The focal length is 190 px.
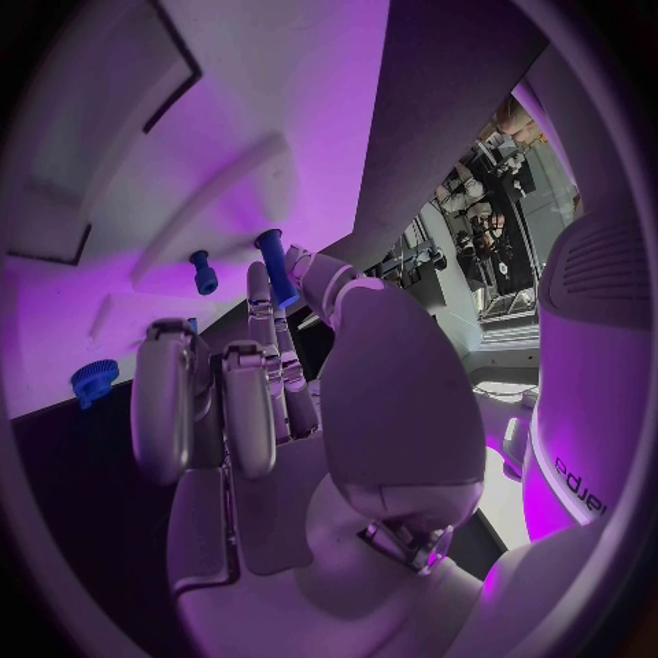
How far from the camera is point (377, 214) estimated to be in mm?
228

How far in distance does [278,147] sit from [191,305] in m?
0.134

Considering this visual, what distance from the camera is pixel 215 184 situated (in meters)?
0.065

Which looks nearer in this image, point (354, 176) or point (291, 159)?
point (291, 159)

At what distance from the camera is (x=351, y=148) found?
0.303 ft

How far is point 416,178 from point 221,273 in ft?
0.729

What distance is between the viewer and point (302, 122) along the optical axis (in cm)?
6.3

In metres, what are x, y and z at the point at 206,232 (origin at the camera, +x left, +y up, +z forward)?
(0.064, 0.042, 0.083)

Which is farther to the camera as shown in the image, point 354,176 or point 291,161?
point 354,176

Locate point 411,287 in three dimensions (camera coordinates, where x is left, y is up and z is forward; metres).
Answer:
(-0.718, 0.269, 1.389)

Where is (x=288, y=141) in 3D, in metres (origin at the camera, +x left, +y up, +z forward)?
(0.017, 0.071, 0.070)

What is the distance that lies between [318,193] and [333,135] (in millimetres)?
43

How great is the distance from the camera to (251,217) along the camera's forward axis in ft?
0.319

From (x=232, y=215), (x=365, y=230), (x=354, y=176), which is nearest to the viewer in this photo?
(x=232, y=215)

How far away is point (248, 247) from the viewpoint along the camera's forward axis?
123 mm

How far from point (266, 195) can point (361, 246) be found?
0.266m

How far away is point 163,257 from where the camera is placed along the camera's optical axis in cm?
7.5

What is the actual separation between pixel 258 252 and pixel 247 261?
1.1 centimetres

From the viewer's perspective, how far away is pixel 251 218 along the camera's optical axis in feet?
0.321

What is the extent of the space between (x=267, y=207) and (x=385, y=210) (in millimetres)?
189

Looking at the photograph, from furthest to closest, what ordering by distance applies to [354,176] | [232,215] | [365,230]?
[365,230] → [354,176] → [232,215]

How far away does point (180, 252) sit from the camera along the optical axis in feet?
0.269

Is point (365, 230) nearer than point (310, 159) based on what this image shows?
No
